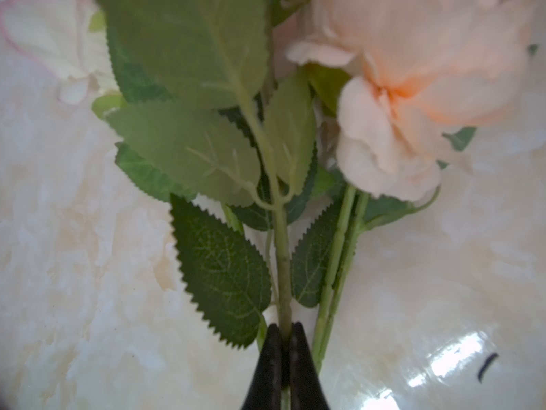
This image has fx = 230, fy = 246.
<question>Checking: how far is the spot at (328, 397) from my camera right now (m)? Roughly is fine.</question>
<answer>0.12 m from the camera.</answer>
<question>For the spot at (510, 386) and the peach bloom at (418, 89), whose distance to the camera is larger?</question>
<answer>It's the spot at (510, 386).</answer>
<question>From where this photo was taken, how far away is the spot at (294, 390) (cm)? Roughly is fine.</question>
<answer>The camera is 6 cm from the spot at (294, 390).</answer>
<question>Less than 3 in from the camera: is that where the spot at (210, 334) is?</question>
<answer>no</answer>
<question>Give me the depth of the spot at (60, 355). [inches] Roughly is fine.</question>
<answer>7 in.</answer>
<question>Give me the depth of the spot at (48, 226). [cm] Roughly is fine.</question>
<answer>That's 18 cm.</answer>
